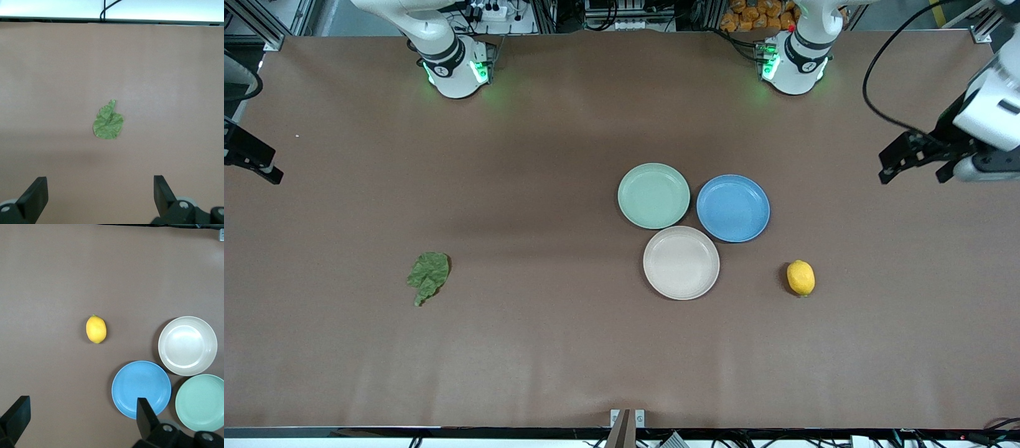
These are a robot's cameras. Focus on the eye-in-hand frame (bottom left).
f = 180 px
Do you know how wide the lemon at (96,328) is? Tell me briefly. -> Edge to edge, the lemon at (96,328) spans 6.4 centimeters.
